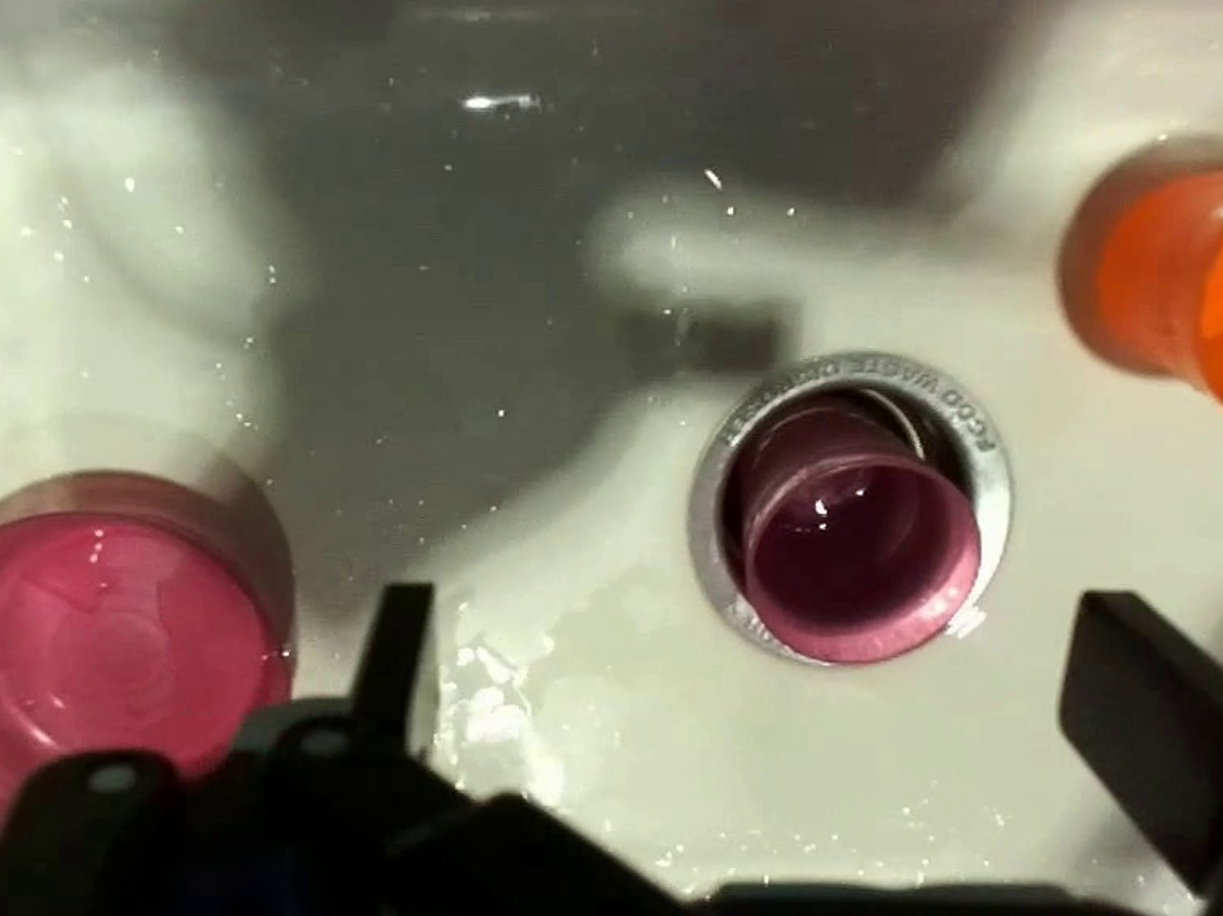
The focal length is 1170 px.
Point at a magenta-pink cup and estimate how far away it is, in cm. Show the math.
Position in the image: (856, 533)
Opposite edges: (740, 455), (945, 628)
Span in pixels = sqrt((945 - 740)^2 + (628 - 455)^2) = 268 px
Physical span ≈ 9.1 cm
Distance from the camera = focal length * physical span / span in pixels = 1170 * 9.1 / 268 = 39.7 cm
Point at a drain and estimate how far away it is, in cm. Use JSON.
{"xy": [883, 385], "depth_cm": 39.5}
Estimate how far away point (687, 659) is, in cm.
41.5
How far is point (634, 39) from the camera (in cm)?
36.2
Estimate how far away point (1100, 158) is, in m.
0.375
